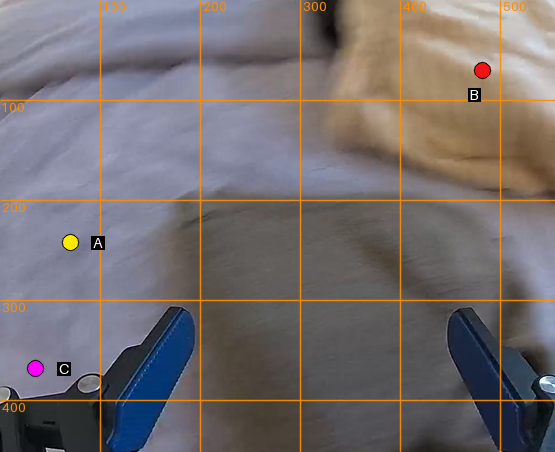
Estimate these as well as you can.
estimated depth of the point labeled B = 270mm
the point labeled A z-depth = 258mm
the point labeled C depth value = 195mm
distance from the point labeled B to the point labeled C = 454mm
